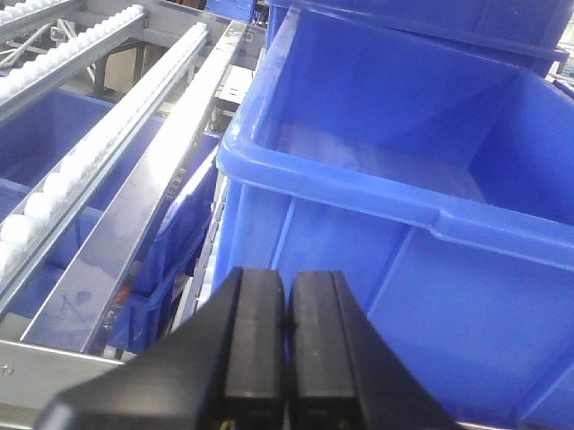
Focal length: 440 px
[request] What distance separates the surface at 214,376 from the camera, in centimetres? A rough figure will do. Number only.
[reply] 7
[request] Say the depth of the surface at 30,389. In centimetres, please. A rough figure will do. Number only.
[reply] 28
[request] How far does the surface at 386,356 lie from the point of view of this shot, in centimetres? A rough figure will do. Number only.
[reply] 8
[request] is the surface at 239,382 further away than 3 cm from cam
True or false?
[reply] True.
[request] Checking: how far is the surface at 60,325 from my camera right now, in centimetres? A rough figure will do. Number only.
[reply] 29
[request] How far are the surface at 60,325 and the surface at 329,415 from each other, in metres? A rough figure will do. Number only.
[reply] 0.27
